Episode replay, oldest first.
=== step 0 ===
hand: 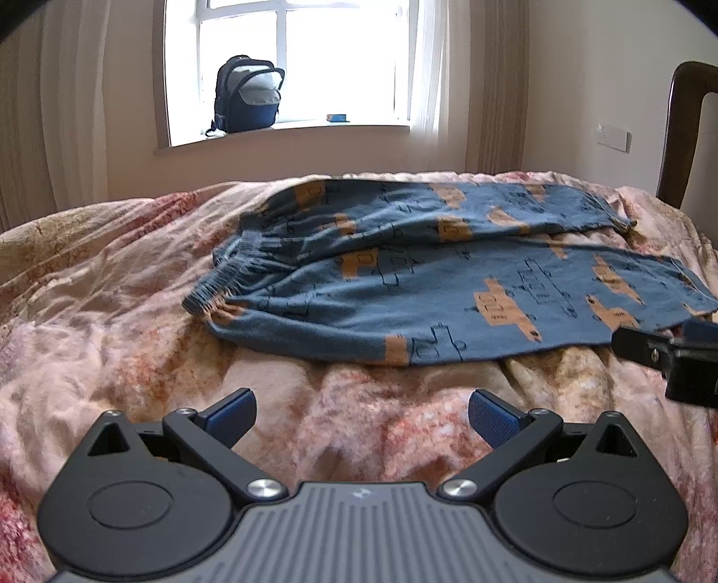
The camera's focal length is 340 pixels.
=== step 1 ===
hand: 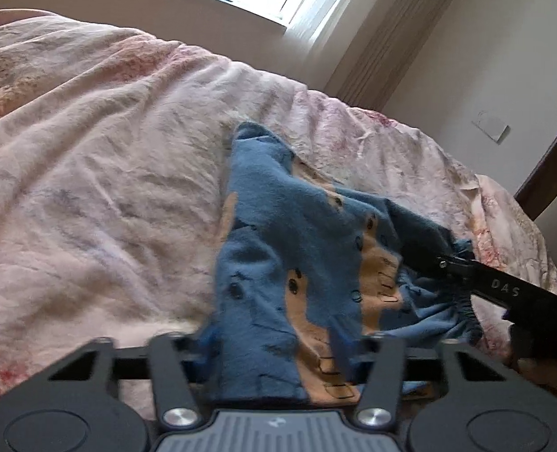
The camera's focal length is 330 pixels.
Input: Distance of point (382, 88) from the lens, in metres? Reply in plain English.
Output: The distance from the camera to point (382, 88) comes out to 1.54 meters.
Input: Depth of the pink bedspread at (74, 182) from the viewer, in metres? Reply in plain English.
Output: Relative to the camera, the pink bedspread at (74, 182) sits at a depth of 0.16 meters.
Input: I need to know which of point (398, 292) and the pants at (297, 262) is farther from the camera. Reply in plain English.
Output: Seen from the camera, of point (398, 292) and the pants at (297, 262) the further one is point (398, 292).
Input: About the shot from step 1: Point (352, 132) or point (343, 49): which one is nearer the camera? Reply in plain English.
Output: From the camera's viewpoint, the closer of point (352, 132) and point (343, 49) is point (352, 132).
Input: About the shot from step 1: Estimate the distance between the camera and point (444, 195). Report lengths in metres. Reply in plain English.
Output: Point (444, 195) has a depth from the camera of 0.42 meters.
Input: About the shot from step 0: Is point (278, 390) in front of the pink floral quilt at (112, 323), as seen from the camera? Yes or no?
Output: yes
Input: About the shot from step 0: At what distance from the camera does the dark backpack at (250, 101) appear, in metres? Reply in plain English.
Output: Judging by eye, the dark backpack at (250, 101) is 1.37 meters from the camera.
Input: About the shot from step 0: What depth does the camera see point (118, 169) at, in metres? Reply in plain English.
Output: Point (118, 169) lies at roughly 1.23 meters from the camera.
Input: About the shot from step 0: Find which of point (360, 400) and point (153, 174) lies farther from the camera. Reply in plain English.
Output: In terms of distance to the camera, between point (360, 400) and point (153, 174) the larger belongs to point (153, 174).
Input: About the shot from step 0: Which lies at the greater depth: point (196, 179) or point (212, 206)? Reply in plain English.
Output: Of point (196, 179) and point (212, 206), the camera is farther from point (196, 179).
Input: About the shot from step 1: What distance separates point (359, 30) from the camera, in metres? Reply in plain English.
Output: The depth of point (359, 30) is 1.32 meters.
